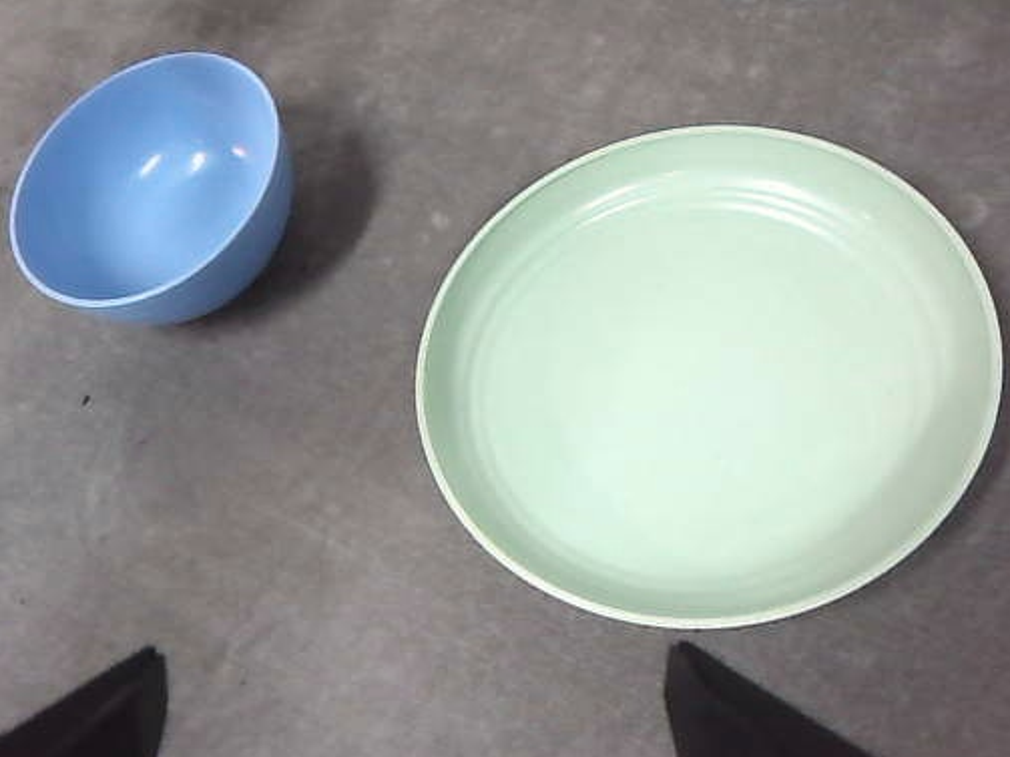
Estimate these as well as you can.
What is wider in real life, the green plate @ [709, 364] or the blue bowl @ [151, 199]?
The green plate.
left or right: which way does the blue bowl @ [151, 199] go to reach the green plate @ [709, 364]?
Right.
